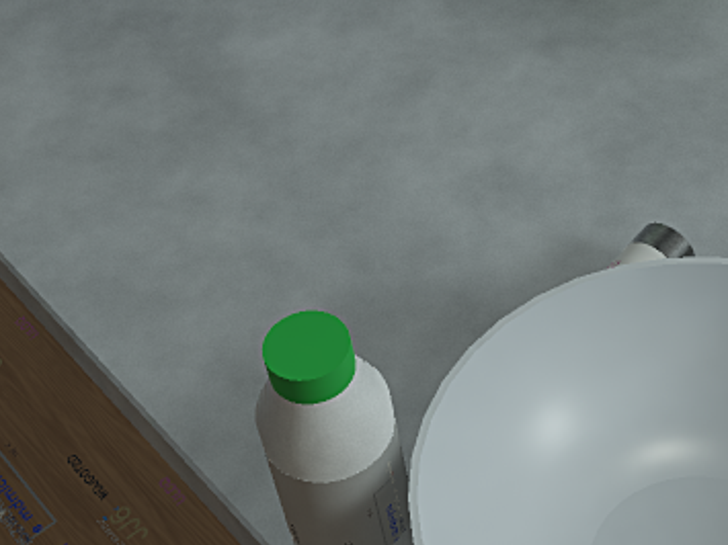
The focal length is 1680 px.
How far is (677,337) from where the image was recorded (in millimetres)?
643

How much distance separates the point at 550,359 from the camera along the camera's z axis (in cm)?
63.8

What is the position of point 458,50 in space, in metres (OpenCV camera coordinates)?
(0.046, -0.109, 0.820)

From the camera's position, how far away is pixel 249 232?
0.758 metres

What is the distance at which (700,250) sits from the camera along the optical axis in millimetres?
714

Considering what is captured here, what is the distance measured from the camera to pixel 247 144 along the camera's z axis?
0.797 meters

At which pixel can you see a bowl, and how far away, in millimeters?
(712, 509), 626 millimeters

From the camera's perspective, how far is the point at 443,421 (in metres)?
0.605

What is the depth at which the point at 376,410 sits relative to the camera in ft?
1.894

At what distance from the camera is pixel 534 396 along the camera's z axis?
0.637 metres

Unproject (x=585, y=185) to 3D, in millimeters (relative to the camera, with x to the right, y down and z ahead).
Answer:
(98, -39, 748)
